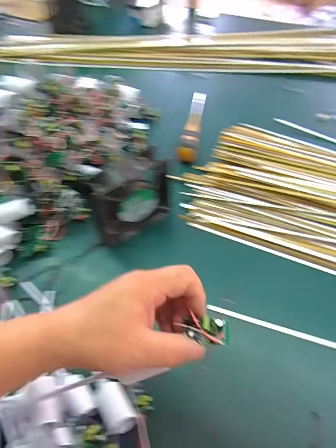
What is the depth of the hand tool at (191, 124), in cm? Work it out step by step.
Edges: (199, 92), (185, 163)
Actual size parallel to the image plane ≈ 15.0 cm
Apparent size = √((199 − 185)² + (163 − 92)²) = 72 px
Focal length ≈ 310 px
Distance from the camera = focal length × actual size / apparent size = 310 × 15.0 / 72 = 64.6 cm
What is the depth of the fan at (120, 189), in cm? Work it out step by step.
Edges: (88, 205), (167, 165)
Actual size parallel to the image plane ≈ 13.1 cm
Apparent size = √((167 − 88)² + (205 − 165)²) = 89 px
Distance from the camera = focal length × actual size / apparent size = 310 × 13.1 / 89 = 45.6 cm
